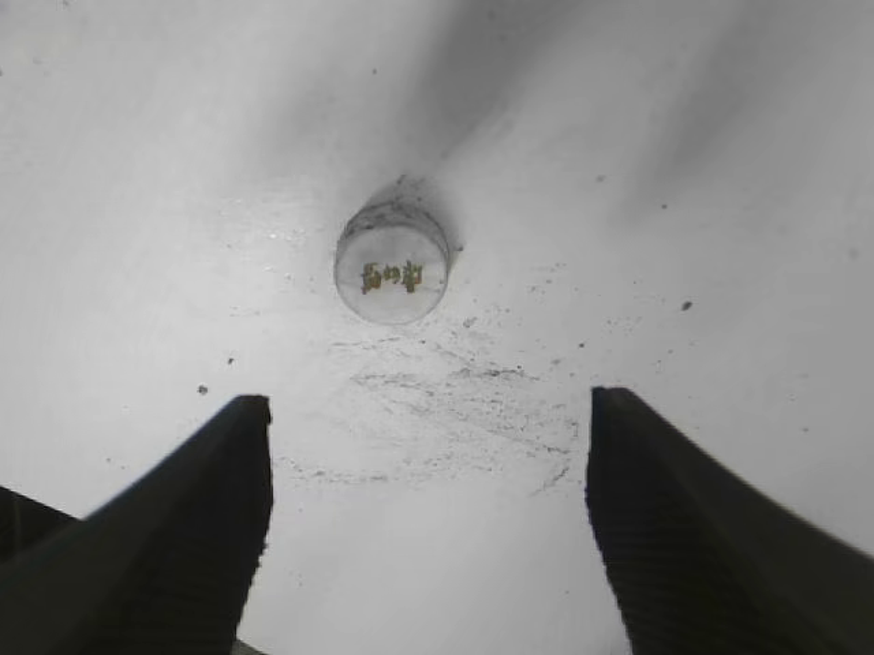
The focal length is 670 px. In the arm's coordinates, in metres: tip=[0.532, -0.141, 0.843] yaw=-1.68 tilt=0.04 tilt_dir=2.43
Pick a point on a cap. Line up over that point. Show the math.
Cap: at (392, 265)
Going straight down, the gripper lands at: (434, 304)
Gap right in the picture ≈ -0.010 m
Gap up in the picture ≈ 0.011 m
Picture right, in the arm's axes = (cos(yaw), sin(yaw)) = (cos(-1.68), sin(-1.68)) = (-0.109, -0.994)
Picture up, in the arm's axes = (-sin(yaw), cos(yaw)) = (0.994, -0.109)
Move = gap right × picture right + gap up × picture up = -0.010 × (-0.109, -0.994) + 0.011 × (0.994, -0.109) = (0.012, 0.009) m
Target = tip + move = (0.532, -0.141) + (0.012, 0.009) = (0.544, -0.132) m
Length of the move = √(0.012² + 0.009²) = 0.015 m
Already lined up (within 0.02 m)? 0.015 < 0.02, so yes
